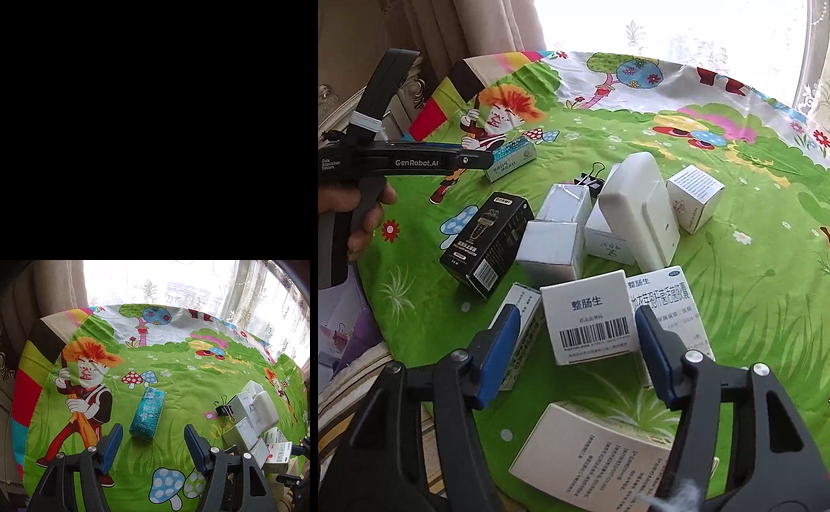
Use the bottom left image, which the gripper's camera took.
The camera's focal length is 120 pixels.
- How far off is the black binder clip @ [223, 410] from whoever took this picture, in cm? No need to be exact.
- Around 17 cm.
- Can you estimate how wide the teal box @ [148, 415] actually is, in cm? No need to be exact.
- Around 3 cm.
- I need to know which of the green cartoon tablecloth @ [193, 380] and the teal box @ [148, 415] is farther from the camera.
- The green cartoon tablecloth.
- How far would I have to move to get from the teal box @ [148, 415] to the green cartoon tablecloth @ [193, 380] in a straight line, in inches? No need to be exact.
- Around 5 in.
